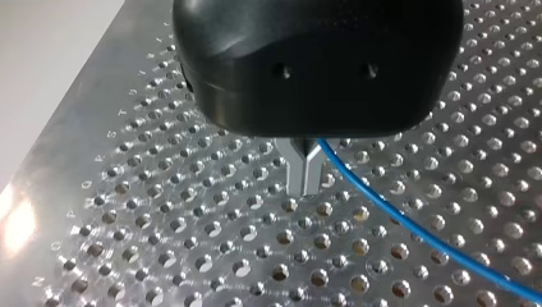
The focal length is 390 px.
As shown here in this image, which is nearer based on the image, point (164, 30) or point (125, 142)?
point (125, 142)

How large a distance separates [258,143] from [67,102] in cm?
14.3

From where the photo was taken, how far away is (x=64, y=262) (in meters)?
0.21

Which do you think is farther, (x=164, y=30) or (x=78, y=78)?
(x=164, y=30)

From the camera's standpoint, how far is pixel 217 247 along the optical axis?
210 millimetres

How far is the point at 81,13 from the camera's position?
38.6 cm

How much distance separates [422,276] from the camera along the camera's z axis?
196 millimetres

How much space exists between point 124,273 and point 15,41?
28.5cm

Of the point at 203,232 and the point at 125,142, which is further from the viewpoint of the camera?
the point at 125,142

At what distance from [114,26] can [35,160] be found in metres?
0.14

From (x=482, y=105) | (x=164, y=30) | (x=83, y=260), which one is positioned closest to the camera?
(x=83, y=260)

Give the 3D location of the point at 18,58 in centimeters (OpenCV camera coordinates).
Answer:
(-22.9, -9.6, 34.7)

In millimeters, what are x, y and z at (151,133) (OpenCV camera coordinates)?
(-82, -21, 257)

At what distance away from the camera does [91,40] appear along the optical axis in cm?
35.7

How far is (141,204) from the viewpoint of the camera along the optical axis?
22.7 centimetres

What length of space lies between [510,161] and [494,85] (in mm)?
66

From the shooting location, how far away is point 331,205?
0.726ft

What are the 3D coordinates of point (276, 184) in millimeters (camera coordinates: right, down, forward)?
(1, 11, 231)

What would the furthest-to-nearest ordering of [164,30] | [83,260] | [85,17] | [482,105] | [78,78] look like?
[85,17]
[164,30]
[78,78]
[482,105]
[83,260]

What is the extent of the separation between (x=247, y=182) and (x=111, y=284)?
0.296ft

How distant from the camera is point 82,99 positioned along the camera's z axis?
0.28 m

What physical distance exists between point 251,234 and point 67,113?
16.1 cm

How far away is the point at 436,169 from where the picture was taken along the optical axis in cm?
23.2
